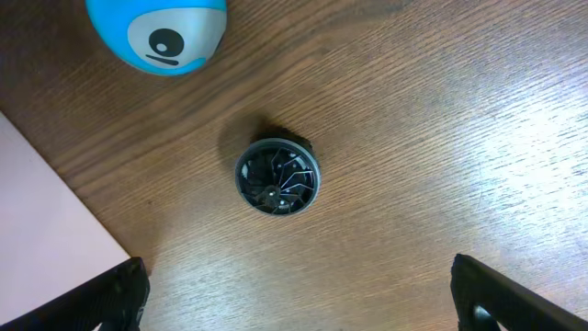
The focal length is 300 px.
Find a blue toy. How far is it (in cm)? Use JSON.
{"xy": [162, 33], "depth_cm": 12.2}
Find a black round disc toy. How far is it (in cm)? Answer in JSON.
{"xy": [277, 171], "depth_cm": 17.6}
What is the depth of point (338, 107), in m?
0.18
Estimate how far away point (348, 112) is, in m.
0.18
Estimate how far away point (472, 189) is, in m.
0.19
